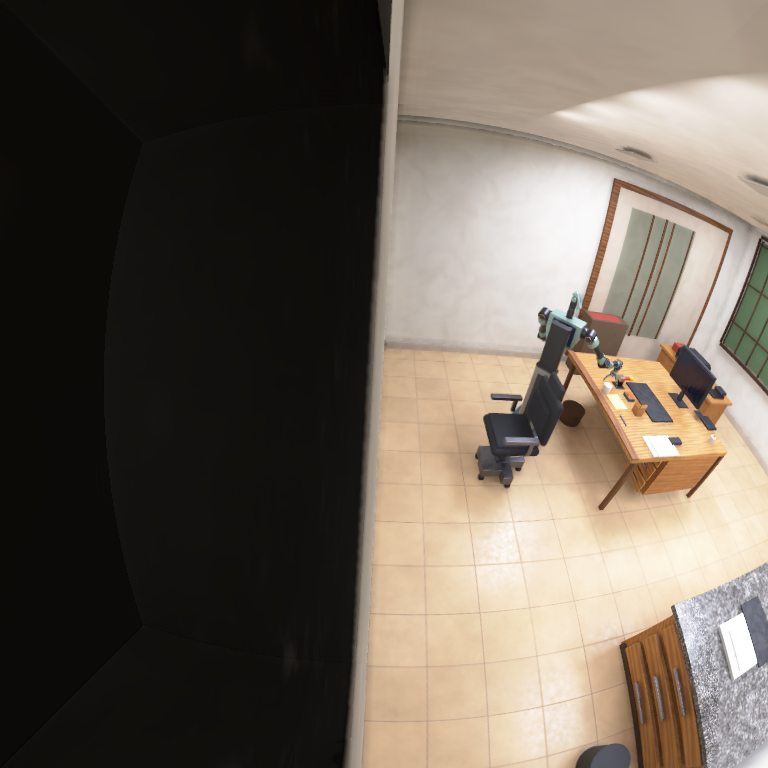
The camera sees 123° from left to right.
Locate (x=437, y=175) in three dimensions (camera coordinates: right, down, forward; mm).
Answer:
(599, -2334, 3497)

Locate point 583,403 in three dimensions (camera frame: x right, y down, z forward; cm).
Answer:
(257.9, 25.2, 411.6)

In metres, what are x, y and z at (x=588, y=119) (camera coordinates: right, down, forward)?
(1.206, -1.560, 1.449)

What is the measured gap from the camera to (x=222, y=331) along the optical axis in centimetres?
12.3

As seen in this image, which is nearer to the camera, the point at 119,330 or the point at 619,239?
the point at 119,330

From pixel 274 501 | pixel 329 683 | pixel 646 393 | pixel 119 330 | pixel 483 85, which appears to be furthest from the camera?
pixel 646 393

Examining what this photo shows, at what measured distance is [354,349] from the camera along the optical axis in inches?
28.66

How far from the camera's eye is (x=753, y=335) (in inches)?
132.70

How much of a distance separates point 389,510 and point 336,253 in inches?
109.12

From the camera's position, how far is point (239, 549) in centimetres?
14.1

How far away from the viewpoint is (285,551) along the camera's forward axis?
22.2cm

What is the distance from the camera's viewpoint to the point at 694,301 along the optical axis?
13.256 feet

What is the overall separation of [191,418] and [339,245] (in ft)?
1.150

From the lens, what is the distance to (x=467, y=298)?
443.4 cm

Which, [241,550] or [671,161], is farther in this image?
[671,161]

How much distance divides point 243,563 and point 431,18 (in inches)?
43.98

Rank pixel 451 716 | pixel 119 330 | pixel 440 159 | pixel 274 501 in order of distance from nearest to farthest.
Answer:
pixel 119 330, pixel 274 501, pixel 451 716, pixel 440 159

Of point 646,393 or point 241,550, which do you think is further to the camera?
point 646,393

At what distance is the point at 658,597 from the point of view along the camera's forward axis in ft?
6.712

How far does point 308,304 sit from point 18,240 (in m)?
0.239

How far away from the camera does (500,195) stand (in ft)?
11.766

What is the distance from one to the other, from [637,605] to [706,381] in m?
2.250

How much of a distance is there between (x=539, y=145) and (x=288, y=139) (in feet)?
14.273
